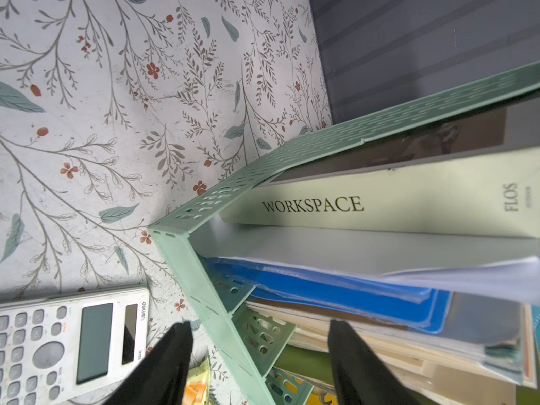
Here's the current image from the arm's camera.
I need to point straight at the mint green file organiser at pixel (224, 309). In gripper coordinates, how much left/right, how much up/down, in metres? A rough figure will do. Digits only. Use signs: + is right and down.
[-0.03, 0.08]
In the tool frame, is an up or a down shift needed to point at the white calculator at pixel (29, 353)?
down
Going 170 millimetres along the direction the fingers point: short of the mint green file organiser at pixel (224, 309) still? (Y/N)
N
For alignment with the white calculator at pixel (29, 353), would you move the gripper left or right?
left
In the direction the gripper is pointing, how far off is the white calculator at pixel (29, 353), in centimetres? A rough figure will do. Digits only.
4
